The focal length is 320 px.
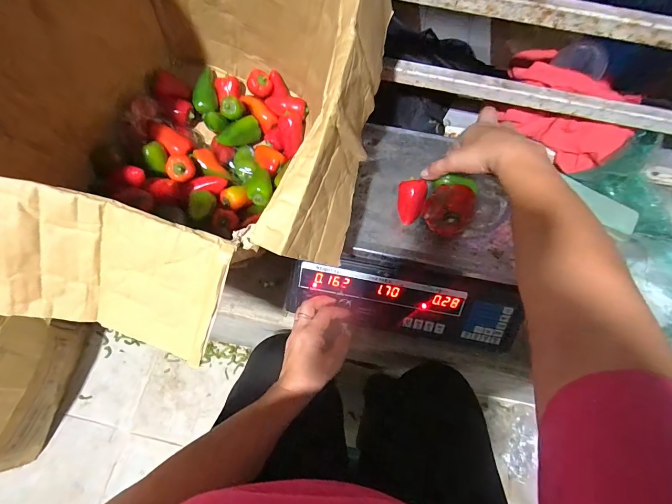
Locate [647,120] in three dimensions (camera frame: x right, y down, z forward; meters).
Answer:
(0.490, -0.207, 0.511)

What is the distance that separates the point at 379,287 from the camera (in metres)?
0.464

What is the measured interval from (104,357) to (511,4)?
1.138 meters

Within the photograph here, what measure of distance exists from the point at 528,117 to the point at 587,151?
0.130 m

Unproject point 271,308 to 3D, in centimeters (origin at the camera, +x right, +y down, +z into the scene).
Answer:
(-10.3, 9.0, 51.6)

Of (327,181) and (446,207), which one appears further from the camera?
(446,207)

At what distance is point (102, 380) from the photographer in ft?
2.822

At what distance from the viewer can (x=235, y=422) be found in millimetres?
364

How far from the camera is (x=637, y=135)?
1.773 feet

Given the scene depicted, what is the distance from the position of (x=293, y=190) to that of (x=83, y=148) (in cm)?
36.5

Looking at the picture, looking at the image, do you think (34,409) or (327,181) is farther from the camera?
(34,409)

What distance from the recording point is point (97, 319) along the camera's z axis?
0.300 metres

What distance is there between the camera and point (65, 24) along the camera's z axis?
0.367 meters

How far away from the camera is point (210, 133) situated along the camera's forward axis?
0.585 metres

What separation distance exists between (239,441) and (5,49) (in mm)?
449

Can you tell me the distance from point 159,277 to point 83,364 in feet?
2.868

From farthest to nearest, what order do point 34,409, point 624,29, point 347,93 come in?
point 34,409
point 624,29
point 347,93

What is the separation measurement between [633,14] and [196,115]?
63.5cm

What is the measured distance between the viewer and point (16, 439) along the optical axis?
2.270ft

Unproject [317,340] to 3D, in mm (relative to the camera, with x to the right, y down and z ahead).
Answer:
(-23, 110, 404)

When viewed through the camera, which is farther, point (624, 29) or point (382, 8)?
point (624, 29)

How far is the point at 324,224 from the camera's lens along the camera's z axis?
321 mm

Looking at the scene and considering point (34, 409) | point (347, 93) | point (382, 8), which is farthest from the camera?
point (34, 409)
